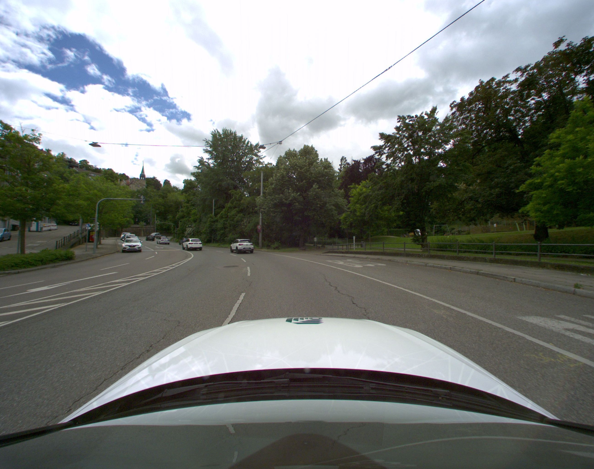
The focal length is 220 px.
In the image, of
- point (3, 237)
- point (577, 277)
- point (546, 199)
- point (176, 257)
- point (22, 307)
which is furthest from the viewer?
point (3, 237)

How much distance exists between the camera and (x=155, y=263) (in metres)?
15.6

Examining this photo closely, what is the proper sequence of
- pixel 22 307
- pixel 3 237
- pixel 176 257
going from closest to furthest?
pixel 22 307 < pixel 176 257 < pixel 3 237

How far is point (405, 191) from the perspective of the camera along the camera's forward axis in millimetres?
15574

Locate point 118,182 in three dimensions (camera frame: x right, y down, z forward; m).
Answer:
(-24.20, -6.59, 29.38)

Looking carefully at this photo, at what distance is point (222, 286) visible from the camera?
7.11 meters

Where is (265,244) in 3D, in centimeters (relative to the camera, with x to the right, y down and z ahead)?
(-504, 157, 3099)

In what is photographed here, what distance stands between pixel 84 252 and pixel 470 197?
3774cm

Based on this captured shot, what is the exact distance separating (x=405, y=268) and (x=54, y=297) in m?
12.5

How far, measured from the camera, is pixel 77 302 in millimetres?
5903

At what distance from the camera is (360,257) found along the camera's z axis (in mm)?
15910

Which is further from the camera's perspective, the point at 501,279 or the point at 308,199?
the point at 308,199

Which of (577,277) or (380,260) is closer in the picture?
(577,277)

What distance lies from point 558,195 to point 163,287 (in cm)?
1688

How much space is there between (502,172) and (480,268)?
14596 millimetres

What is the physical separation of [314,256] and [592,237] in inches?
970

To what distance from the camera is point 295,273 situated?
9182 millimetres

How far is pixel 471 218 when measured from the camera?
77.4ft

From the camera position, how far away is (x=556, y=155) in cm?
1041

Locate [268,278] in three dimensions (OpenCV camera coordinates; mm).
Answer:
(-1238, 1686, 8329)

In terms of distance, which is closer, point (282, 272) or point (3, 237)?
point (282, 272)

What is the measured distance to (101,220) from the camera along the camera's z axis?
96.1 ft

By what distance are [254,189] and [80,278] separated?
33667 millimetres
